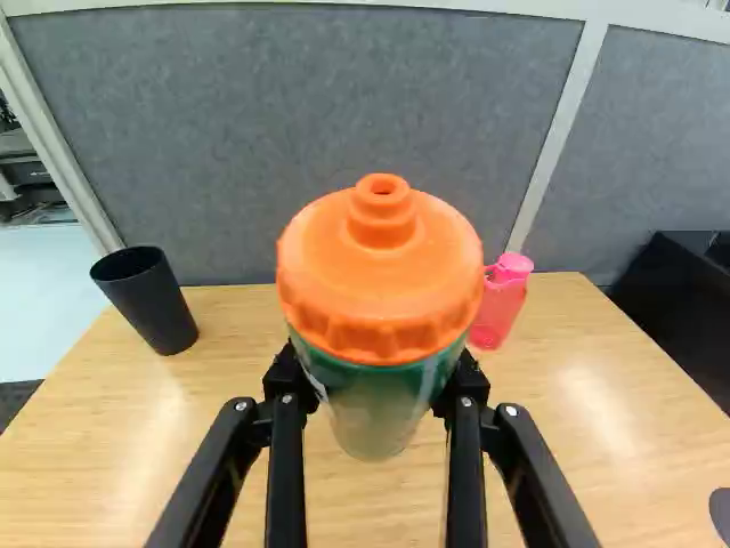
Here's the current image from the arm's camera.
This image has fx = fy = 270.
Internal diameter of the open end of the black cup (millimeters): 80 mm
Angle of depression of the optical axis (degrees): 37°
